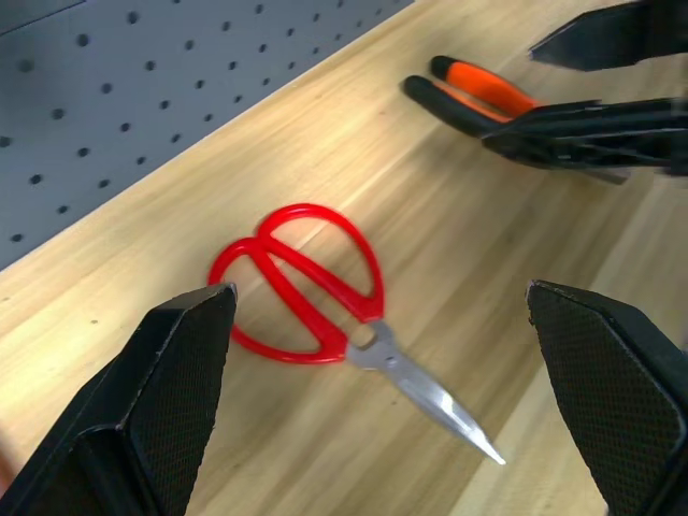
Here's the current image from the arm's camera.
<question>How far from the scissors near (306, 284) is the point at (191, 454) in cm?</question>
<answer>approx. 16.2cm</answer>
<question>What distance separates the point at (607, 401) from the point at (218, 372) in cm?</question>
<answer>approx. 7.4cm</answer>
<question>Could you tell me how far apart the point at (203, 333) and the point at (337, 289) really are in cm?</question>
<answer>approx. 14.6cm</answer>
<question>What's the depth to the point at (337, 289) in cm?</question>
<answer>approx. 22.7cm</answer>
